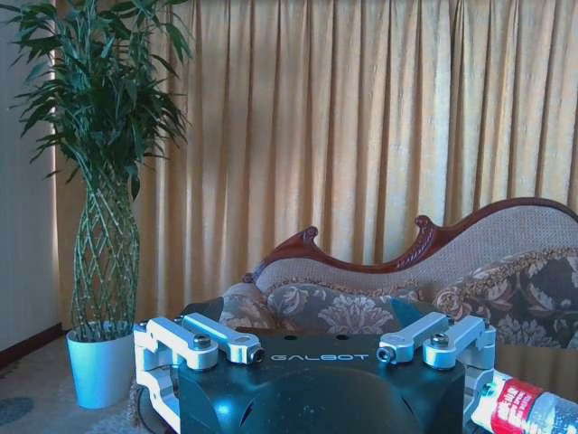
lens-to-spot at pixel (32, 33) distance = 1.94m
depth of the spot at pixel (150, 274) = 2.46m
depth of the spot at pixel (170, 273) = 2.44m
the spot at pixel (298, 114) camera range = 2.32m
